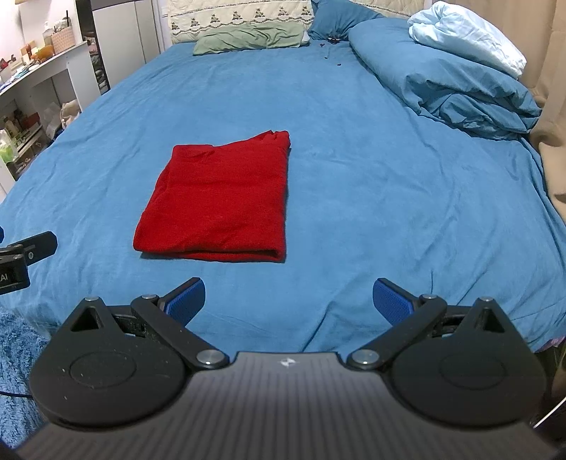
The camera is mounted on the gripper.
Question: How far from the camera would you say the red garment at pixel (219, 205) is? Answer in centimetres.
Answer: The camera is 39.1 centimetres from the red garment at pixel (219, 205).

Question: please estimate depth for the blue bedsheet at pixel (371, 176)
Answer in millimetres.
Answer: 481 millimetres, roughly.

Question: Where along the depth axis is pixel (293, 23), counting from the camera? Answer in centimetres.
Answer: Pixel (293, 23) sits about 130.5 centimetres away.

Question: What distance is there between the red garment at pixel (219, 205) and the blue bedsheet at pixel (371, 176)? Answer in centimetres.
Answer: About 28.5 centimetres, straight-line.

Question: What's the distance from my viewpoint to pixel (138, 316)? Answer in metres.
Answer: Roughly 0.077 metres from the viewpoint.

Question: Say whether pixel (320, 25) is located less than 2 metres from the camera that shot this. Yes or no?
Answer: Yes.

